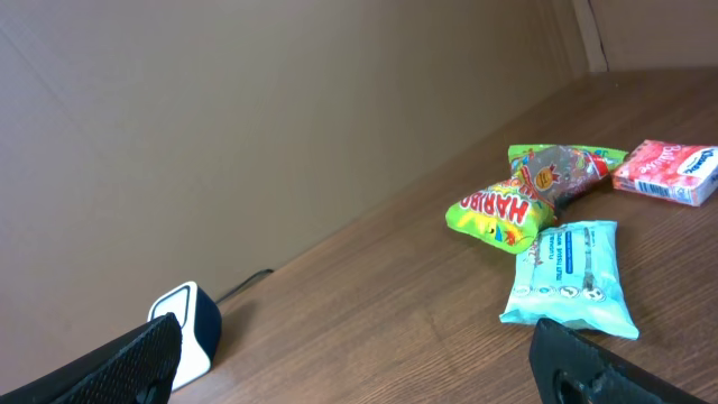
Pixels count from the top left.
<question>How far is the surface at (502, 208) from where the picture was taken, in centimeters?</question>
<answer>36.6</answer>
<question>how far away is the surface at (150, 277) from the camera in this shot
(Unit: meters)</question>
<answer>0.608</answer>
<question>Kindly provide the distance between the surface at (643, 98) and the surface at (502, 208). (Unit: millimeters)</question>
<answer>315</answer>
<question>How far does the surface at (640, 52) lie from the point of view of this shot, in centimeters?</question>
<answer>56.9</answer>
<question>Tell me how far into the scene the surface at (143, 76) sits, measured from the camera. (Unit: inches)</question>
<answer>20.4</answer>
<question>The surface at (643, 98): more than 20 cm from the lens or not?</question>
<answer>Yes</answer>
